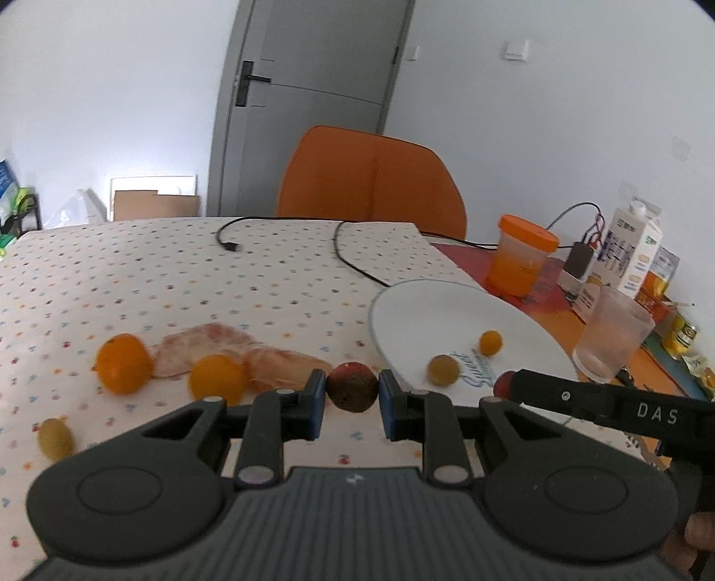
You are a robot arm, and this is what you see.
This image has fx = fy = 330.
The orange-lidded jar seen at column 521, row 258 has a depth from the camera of 44.9 centimetres.
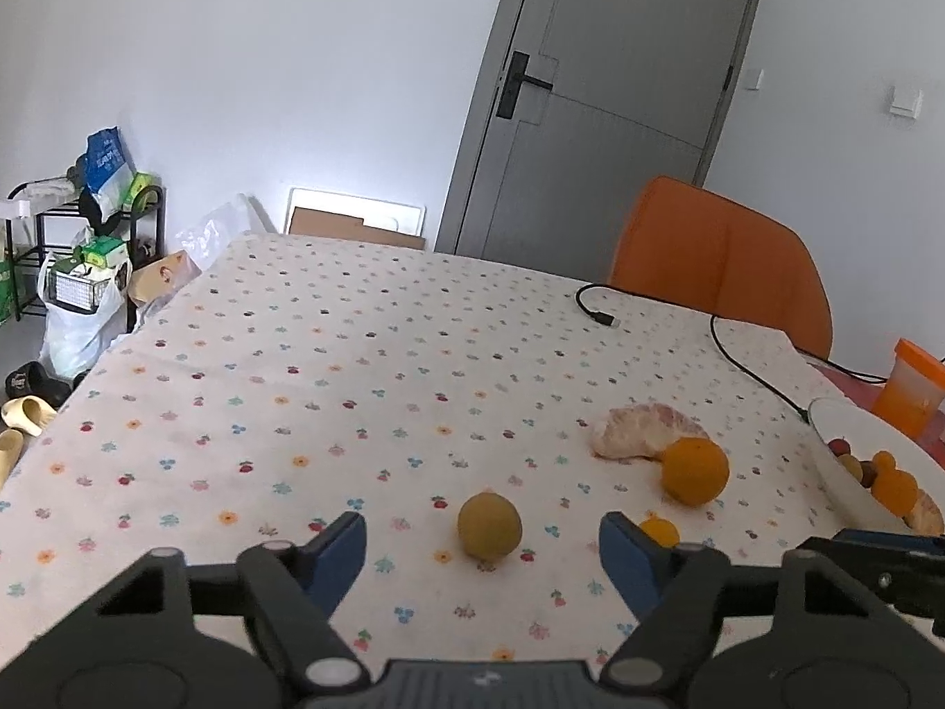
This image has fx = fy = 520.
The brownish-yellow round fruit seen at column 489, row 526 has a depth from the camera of 19.9 centimetres.
